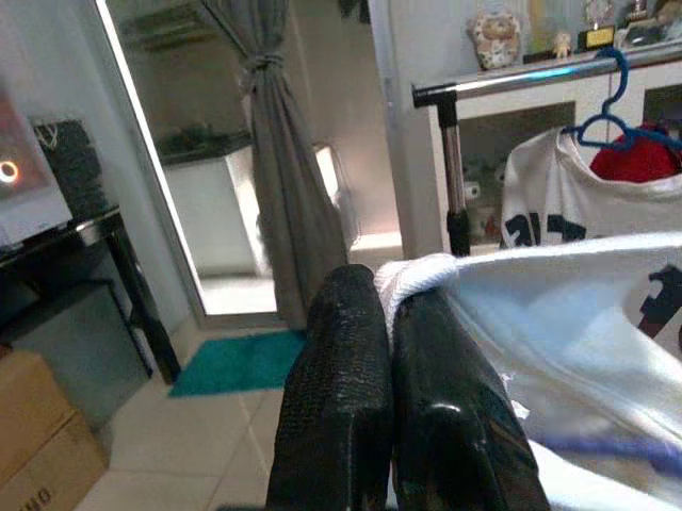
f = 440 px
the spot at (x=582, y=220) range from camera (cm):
53.4
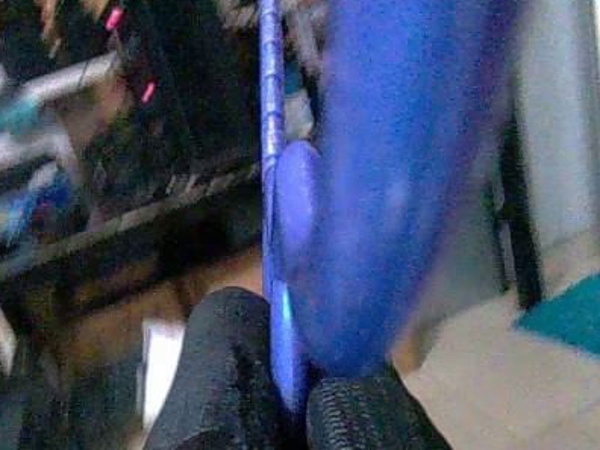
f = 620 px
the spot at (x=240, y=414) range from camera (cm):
6.6
